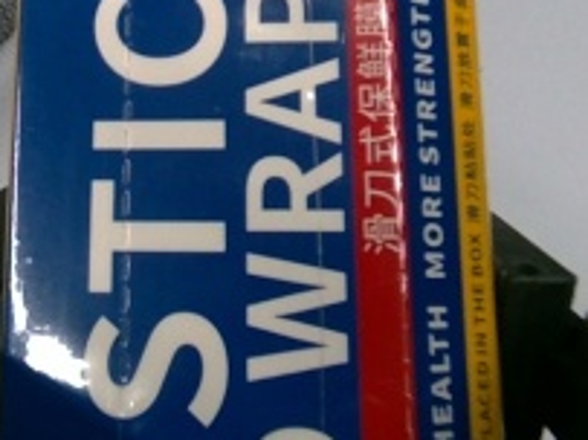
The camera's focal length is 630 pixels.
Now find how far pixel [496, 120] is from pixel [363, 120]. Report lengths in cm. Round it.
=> My estimate is 22 centimeters.
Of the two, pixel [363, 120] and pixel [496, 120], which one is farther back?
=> Pixel [496, 120], I'd say.
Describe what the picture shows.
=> A close-up of a blue box of plastic wrap turned on its side, with large white lettering, red and yellow stripes with Chinese text, and a dark object partly visible behind it.
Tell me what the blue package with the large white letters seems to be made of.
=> Glossy printed cardboard
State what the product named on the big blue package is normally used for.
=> It is normally used to cover or wrap food to keep it fresh.
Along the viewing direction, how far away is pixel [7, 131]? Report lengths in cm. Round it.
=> Approximately 24 centimeters.
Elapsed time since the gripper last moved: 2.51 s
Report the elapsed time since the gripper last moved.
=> The gripper last moved 2.51 s ago.
